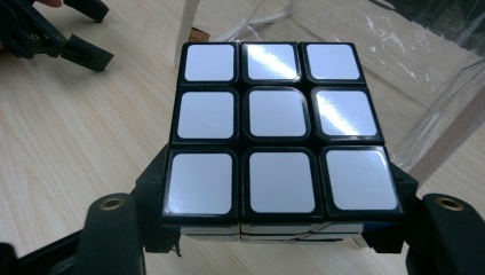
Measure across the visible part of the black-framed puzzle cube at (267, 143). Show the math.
True size ≈ 6.3 cm
Opposite edges: (169, 143), (384, 143)
Apparent size = 384 - 169 = 215 px
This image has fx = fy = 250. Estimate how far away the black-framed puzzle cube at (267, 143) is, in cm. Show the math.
Depth = focal length × true size / apparent size = 250 × 6.3 / 215 = 7.3 cm
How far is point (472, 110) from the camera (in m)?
0.09
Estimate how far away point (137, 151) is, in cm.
21.4
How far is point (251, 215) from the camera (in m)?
0.06
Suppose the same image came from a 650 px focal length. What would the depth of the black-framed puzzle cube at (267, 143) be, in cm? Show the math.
Depth = focal length × true size / apparent size = 650 × 6.3 / 215 = 19.0 cm
